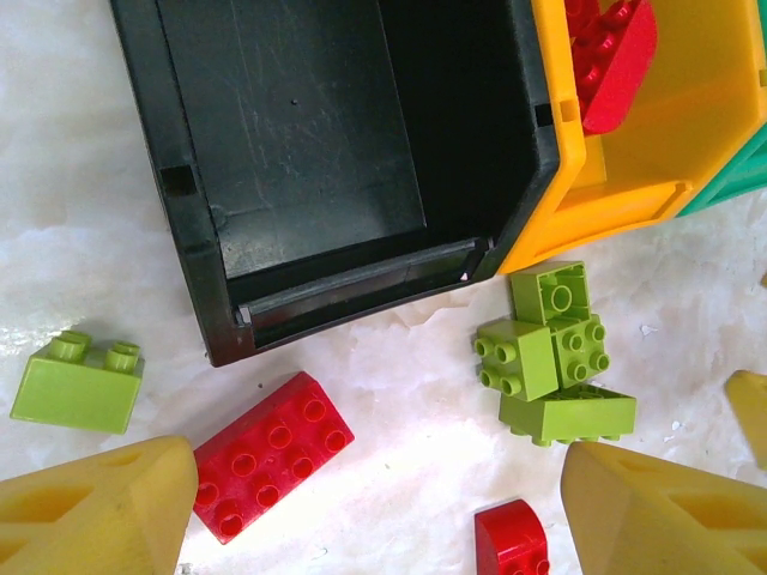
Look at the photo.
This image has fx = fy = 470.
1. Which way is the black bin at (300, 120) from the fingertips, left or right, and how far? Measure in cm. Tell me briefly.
3.3 centimetres left.
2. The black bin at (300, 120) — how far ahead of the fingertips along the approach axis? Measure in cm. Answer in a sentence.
The black bin at (300, 120) is 13.8 centimetres ahead.
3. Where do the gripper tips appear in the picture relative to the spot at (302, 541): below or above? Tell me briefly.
The gripper tips appear above the spot at (302, 541) in the picture.
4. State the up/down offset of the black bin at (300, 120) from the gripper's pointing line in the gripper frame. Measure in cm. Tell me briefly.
Looks like 5.0 centimetres up.
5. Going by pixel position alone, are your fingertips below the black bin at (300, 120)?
Yes.
